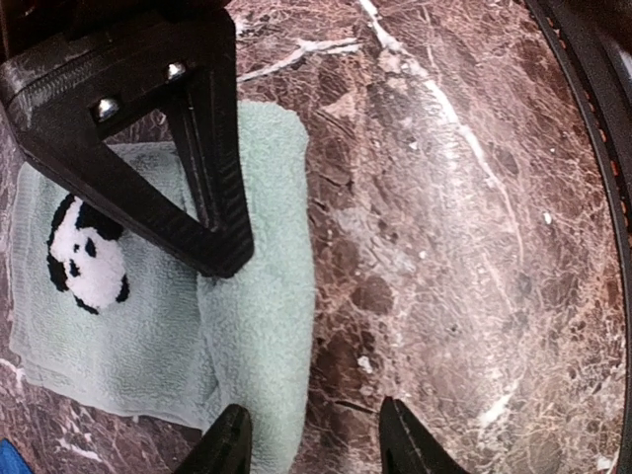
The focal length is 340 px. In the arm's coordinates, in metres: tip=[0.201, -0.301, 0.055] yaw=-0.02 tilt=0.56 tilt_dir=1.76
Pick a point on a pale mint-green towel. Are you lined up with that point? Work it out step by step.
Pale mint-green towel: pixel (154, 340)
Spot straight below the gripper: (328, 378)
Gap right in the image ≈ -0.067 m
Gap up in the image ≈ 0.018 m
Image right, in the arm's axes = (cos(yaw), sin(yaw)) = (cos(-0.02), sin(-0.02)) = (1.000, -0.020)
Image up, in the arm's axes = (-sin(yaw), cos(yaw)) = (0.020, 1.000)
Move = gap right * image right + gap up * image up = -0.067 * (1.000, -0.020) + 0.018 * (0.020, 1.000) = (-0.067, 0.019) m
Goal = tip + move = (0.201, -0.301) + (-0.067, 0.019) = (0.134, -0.282) m
Distance to move = sqrt((-0.067)^2 + 0.019^2) = 0.070 m
Lined up (within 0.02 m)? 0.070 >= 0.02, so no
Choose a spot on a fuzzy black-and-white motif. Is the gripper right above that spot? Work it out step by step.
Fuzzy black-and-white motif: pixel (86, 264)
Spot straight below the gripper: (328, 378)
Gap right in the image ≈ -0.103 m
Gap up in the image ≈ 0.048 m
Image right, in the arm's axes = (cos(yaw), sin(yaw)) = (cos(-0.02), sin(-0.02)) = (1.000, -0.020)
Image up, in the arm's axes = (-sin(yaw), cos(yaw)) = (0.020, 1.000)
Move = gap right * image right + gap up * image up = -0.103 * (1.000, -0.020) + 0.048 * (0.020, 1.000) = (-0.102, 0.050) m
Goal = tip + move = (0.201, -0.301) + (-0.102, 0.050) = (0.099, -0.251) m
Distance to move = sqrt((-0.102)^2 + 0.050^2) = 0.114 m
Lined up (within 0.02 m)? 0.114 >= 0.02, so no
